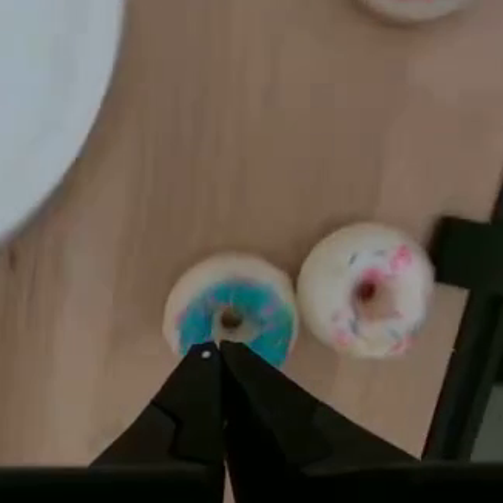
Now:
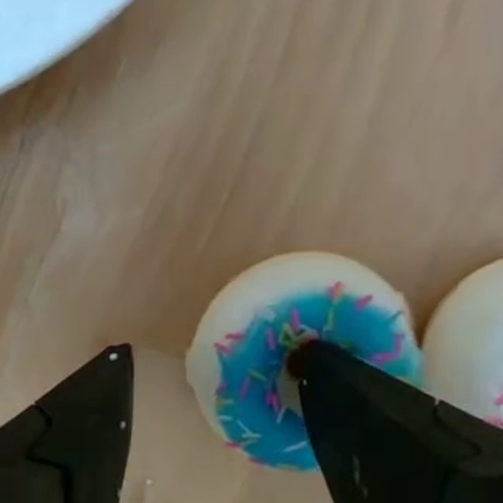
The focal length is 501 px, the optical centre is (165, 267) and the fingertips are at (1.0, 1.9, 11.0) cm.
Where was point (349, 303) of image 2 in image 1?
[243, 285]
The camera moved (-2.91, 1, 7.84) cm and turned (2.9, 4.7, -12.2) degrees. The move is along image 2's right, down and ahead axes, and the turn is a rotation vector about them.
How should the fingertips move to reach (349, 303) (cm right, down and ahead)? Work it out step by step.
Same point in image 1: (243, 285)
Lens distortion: small
Corrected for the turn = (243, 285) rotated by (-2.9, -4.7, 12.2) degrees = (194, 322)
Shift in x = 194 − 349 = -155 px
Pixels from centre = 194 − 165 = 29 px
Depth = (focal length × move right − pixels from centre × move ahead) / shift = (501 × (-2.91) − 29 × 7.84) / (-155) = (-1457.91 − 227.36) / (-155) = -1685.27 / (-155) = 10.9 cm
Right of the camera = (x − centre x) × depth / focal length = (349 − 165) × 10.9 / 501 = 4.0 cm
Down from the camera = (y − centre y) × depth / focal length = (303 − 267) × 10.9 / 501 = 0.8 cm
From the fingertips = (right, down, depth) − fingertips = (4.0, 0.8, 10.9) − (1.0, 1.9, 11.0) = (3.0, -1.1, -0.1) cm
Would the fingertips close on that exact spot? maybe
